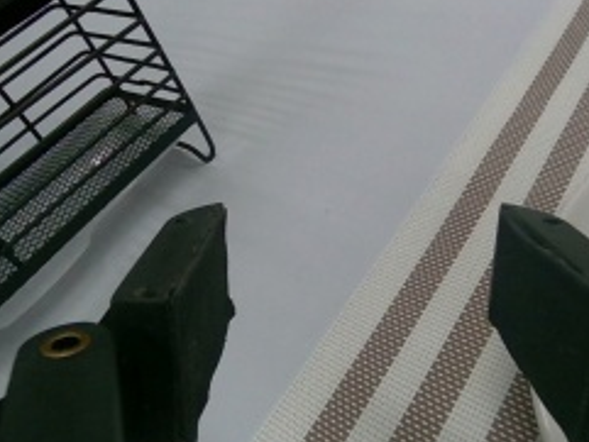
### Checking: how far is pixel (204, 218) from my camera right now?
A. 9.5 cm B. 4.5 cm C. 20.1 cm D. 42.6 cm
A

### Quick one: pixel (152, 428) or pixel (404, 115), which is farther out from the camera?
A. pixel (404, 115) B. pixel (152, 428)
A

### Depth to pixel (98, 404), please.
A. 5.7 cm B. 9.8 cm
A

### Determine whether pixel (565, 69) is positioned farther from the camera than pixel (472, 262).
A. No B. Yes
B

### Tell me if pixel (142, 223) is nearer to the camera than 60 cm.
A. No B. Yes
B

